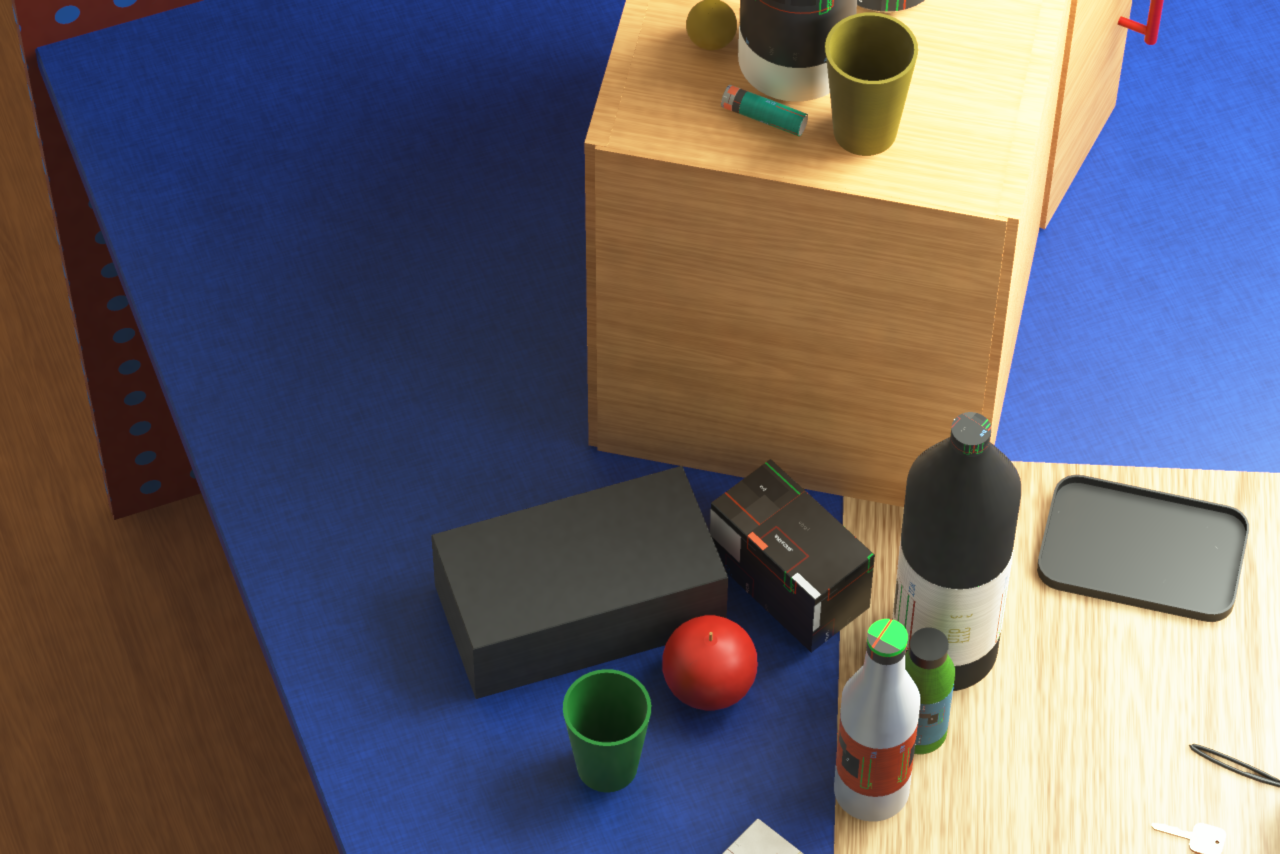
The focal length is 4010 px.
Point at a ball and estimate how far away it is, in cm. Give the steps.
Pixel: (711, 24)
Edges: (686, 25), (736, 25)
Size in pixels = 736 - 686 = 50 px
True size ≈ 3.8 cm
Depth = focal length × true size / size in pixels = 4010 × 3.8 / 50 = 304.8 cm
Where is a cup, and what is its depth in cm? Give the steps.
Pixel: (607, 727)
Edges: (607, 669), (607, 791)
Size in pixels = 791 - 669 = 122 px
True size ≈ 10.0 cm
Depth = focal length × true size / size in pixels = 4010 × 10.0 / 122 = 328.7 cm
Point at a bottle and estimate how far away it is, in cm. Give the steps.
Pixel: (877, 729)
Edges: (840, 716), (917, 724)
Size in pixels = √((917 - 840)² + (724 - 716)²) = 77 px
True size ≈ 5.9 cm
Depth = focal length × true size / size in pixels = 4010 × 5.9 / 77 = 307.3 cm
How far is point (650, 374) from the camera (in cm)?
325.0
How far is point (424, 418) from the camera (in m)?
3.38
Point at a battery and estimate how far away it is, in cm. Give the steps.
Pixel: (764, 110)
Edges: (723, 94), (805, 126)
Size in pixels = √((805 - 723)² + (126 - 94)²) = 88 px
True size ≈ 6.8 cm
Depth = focal length × true size / size in pixels = 4010 × 6.8 / 88 = 309.9 cm
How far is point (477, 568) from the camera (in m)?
3.20
